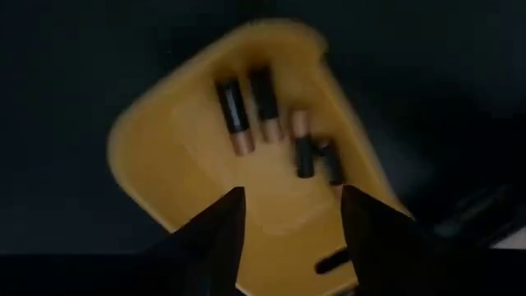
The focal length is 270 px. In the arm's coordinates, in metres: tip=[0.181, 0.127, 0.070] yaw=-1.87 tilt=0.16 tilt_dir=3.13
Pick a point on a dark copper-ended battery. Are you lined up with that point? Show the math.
Dark copper-ended battery: pixel (228, 90)
Where the gripper would land: (277, 125)
Error right in the picture ≈ -0.028 m
Error up in the picture ≈ 0.024 m
Picture right, in the arm's axes = (cos(yaw), sin(yaw)) = (cos(-1.87), sin(-1.87)) = (-0.295, -0.956)
Picture up, in the arm's axes = (-sin(yaw), cos(yaw)) = (0.956, -0.295)
Move = error right × picture right + error up × picture up = -0.028 × (-0.295, -0.956) + 0.024 × (0.956, -0.295) = (0.031, 0.020) m
Goal = tip + move = (0.181, 0.127) + (0.031, 0.020) = (0.212, 0.147) m
Length of the move = √(0.031² + 0.020²) = 0.037 m
Lined up (within 0.02 m)? 0.037 ≥ 0.02, so no
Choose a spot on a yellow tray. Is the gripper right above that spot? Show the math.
Yellow tray: pixel (176, 165)
Where the gripper would land: (277, 125)
Error right in the picture ≈ -0.064 m
Error up in the picture ≈ -0.021 m
Picture right, in the arm's axes = (cos(yaw), sin(yaw)) = (cos(-1.87), sin(-1.87)) = (-0.295, -0.956)
Picture up, in the arm's axes = (-sin(yaw), cos(yaw)) = (0.956, -0.295)
Move = error right × picture right + error up × picture up = -0.064 × (-0.295, -0.956) + (-0.021) × (0.956, -0.295) = (-0.001, 0.067) m
Goal = tip + move = (0.181, 0.127) + (-0.001, 0.067) = (0.180, 0.194) m
Length of the move = √((-0.001)² + 0.067²) = 0.067 m
Lined up (within 0.02 m)? 0.067 ≥ 0.02, so no
